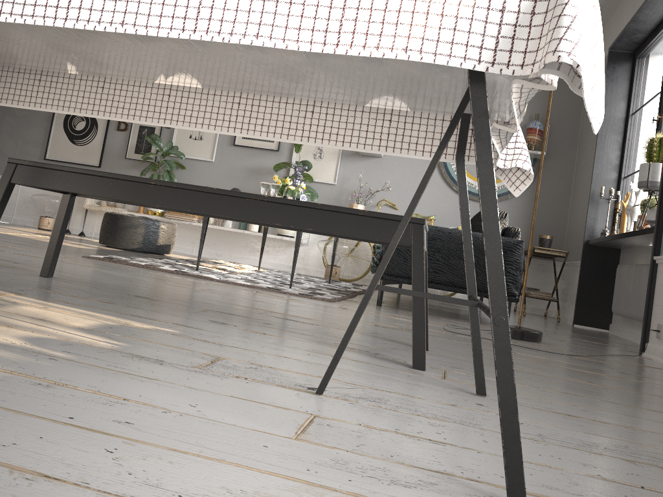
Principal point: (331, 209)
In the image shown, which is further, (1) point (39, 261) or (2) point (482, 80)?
(1) point (39, 261)

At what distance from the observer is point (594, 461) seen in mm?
1068

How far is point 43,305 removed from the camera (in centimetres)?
176

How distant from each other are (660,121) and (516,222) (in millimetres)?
2136

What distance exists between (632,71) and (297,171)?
3.39 metres

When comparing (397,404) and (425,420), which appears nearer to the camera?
(425,420)

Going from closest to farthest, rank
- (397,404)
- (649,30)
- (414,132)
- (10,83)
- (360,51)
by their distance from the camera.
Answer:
1. (360,51)
2. (397,404)
3. (414,132)
4. (10,83)
5. (649,30)

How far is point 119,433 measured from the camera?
83 cm

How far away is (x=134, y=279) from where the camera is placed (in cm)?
298

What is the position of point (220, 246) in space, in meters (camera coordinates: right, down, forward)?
(-1.34, 0.44, 6.89)

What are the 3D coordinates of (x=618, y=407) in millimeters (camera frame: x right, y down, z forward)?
(824, 570, 1648)

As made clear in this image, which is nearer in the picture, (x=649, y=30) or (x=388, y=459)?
(x=388, y=459)

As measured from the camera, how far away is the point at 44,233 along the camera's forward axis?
6168mm

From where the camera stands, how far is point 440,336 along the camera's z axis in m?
2.66

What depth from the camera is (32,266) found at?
9.17ft

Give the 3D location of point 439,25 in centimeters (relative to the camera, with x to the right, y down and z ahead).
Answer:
(16, -27, 84)

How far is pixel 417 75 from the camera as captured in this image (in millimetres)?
1326

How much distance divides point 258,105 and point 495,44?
1.02m

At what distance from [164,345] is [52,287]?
0.96m

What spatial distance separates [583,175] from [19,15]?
18.8ft

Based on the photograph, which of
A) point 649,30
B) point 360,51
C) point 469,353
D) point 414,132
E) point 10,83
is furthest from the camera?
point 649,30

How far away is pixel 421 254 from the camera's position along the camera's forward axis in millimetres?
1783

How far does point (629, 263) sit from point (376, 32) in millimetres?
4779
